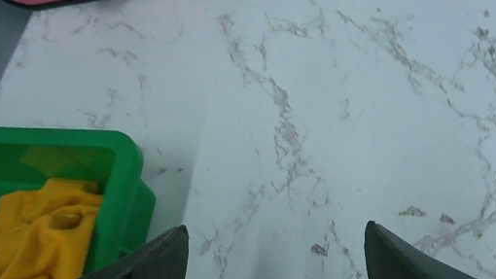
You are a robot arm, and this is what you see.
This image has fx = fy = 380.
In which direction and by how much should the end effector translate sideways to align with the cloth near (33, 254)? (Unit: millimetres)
119 mm to the left

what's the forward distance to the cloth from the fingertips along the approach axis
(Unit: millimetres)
~12 mm

